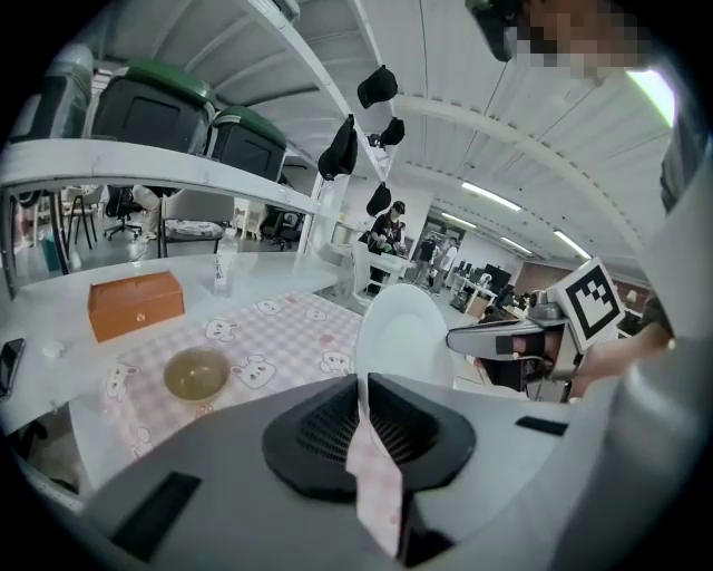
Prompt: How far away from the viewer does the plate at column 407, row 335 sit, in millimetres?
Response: 152 mm.

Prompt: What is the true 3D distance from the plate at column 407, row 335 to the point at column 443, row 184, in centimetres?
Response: 450.1 cm.

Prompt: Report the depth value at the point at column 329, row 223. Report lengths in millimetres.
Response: 1630 mm.

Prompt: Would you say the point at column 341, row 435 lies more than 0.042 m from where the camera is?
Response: Yes.

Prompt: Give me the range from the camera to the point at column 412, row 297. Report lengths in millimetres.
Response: 157 mm.

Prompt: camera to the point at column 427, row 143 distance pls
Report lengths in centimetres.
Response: 225.0 cm.

